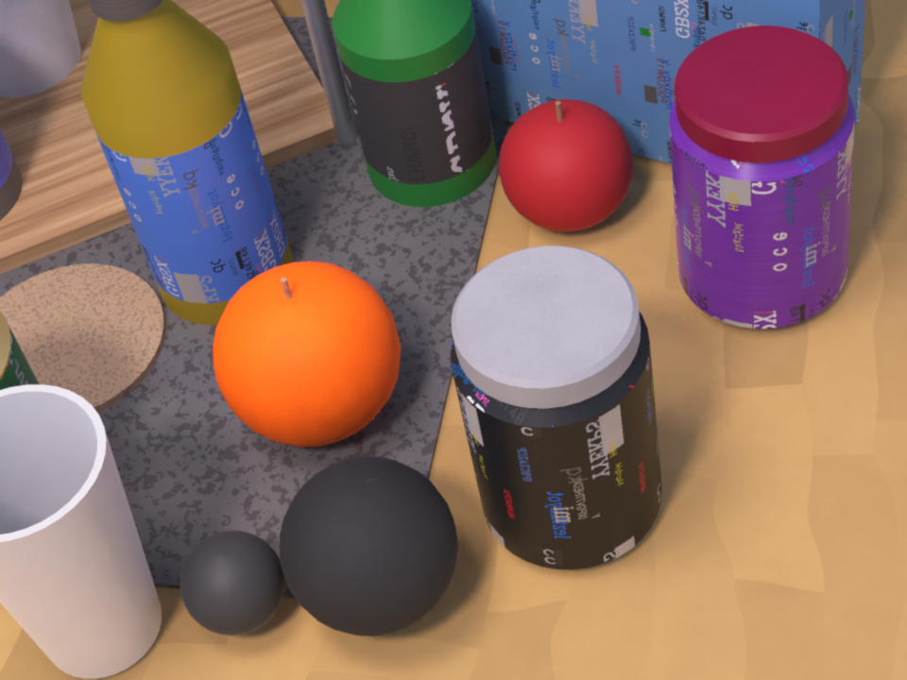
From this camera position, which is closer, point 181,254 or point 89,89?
point 89,89

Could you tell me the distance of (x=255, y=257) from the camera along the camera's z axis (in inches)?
29.91

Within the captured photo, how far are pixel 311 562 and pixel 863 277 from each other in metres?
0.281

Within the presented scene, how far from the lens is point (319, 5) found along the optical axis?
78.1cm

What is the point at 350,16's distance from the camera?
0.748 meters

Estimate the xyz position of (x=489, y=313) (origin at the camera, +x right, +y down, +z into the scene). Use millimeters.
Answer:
(13, -9, 610)

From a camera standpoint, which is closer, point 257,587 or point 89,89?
point 257,587

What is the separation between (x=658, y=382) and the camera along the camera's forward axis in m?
0.728

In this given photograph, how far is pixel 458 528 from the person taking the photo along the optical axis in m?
0.695

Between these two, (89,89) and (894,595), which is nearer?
(894,595)

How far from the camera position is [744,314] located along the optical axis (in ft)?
2.385

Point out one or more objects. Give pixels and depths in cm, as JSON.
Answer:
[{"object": "ball", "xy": [231, 583], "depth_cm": 64.6}]

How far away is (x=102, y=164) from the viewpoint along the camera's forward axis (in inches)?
33.33

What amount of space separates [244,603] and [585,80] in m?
0.293

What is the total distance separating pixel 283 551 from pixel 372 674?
2.42 inches

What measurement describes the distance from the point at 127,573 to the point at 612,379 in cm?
19.2

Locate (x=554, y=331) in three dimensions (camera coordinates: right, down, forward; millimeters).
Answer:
(35, -3, 600)

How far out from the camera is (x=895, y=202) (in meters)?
0.775
